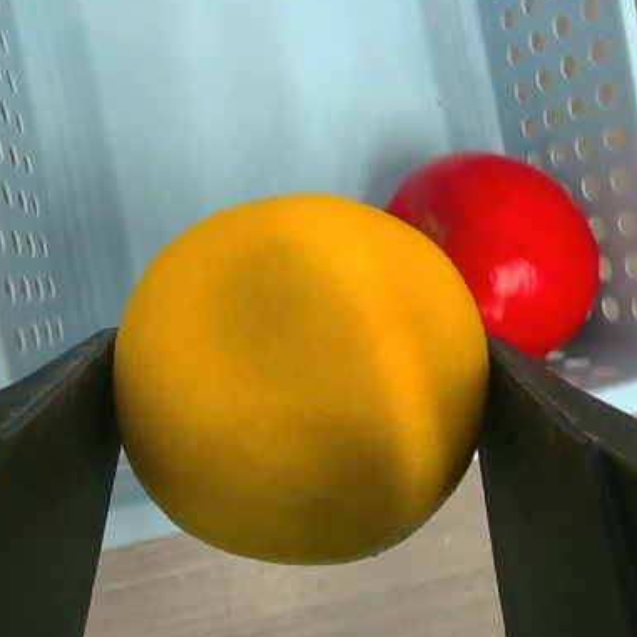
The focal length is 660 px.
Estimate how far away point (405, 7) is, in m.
0.279
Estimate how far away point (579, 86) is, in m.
0.233
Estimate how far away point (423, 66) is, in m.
0.280
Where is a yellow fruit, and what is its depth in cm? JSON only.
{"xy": [301, 366], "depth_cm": 10.8}
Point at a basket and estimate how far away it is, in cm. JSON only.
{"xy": [157, 49], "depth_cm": 26.1}
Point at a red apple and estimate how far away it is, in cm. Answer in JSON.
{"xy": [514, 233], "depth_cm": 21.2}
